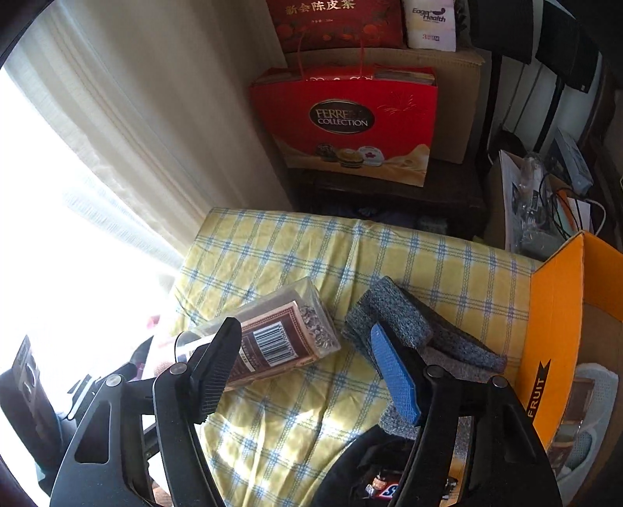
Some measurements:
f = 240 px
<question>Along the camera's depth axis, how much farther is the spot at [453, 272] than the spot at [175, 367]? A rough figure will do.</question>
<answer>About 5 inches</answer>
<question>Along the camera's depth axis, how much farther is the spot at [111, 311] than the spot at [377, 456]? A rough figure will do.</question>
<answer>About 8 inches</answer>
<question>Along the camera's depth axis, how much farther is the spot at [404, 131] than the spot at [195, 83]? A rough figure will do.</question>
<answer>About 4 inches</answer>
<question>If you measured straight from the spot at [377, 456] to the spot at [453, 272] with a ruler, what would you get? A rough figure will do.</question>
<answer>About 7 inches</answer>
